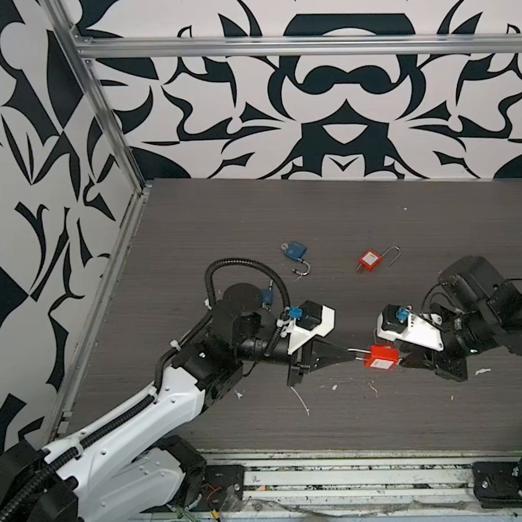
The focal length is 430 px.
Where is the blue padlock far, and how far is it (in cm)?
(295, 250), 107.8 cm
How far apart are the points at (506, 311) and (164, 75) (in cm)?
92.1
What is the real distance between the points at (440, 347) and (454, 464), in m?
0.33
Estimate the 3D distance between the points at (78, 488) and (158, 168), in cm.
97.3
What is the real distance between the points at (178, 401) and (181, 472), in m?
0.17
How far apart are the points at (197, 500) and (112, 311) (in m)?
0.46
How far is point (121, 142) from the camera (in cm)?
115.6
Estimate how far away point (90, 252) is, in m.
1.06
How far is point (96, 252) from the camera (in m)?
1.08
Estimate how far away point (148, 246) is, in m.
1.12
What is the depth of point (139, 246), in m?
1.13
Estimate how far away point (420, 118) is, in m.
1.13
